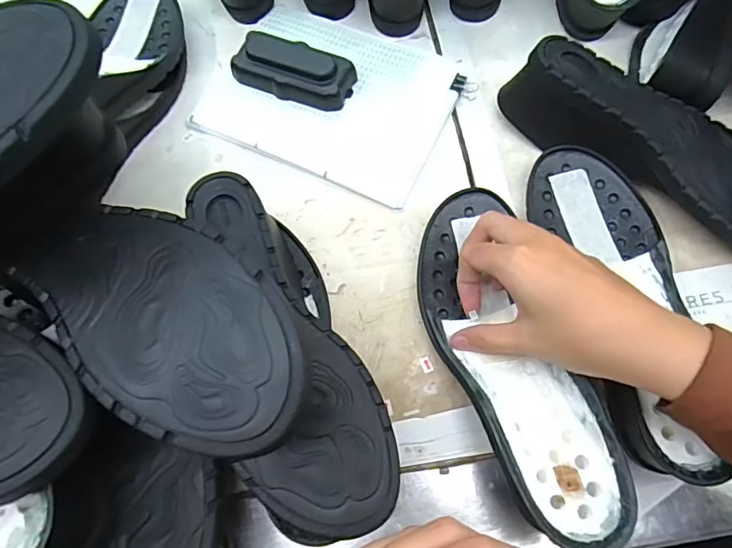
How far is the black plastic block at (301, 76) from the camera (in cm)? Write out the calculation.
Edges: (236, 53), (353, 92)
True size: about 11.0 cm
Size in pixels = sqrt((353 - 236)^2 + (92 - 53)^2) = 123 px
Focal length: about 510 px
Depth = focal length * true size / size in pixels = 510 * 11.0 / 123 = 45.6 cm
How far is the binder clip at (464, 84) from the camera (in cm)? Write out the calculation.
Edges: (452, 81), (477, 93)
True size: about 2.5 cm
Size in pixels = sqrt((477 - 452)^2 + (93 - 81)^2) = 28 px
Depth = focal length * true size / size in pixels = 510 * 2.5 / 28 = 45.5 cm
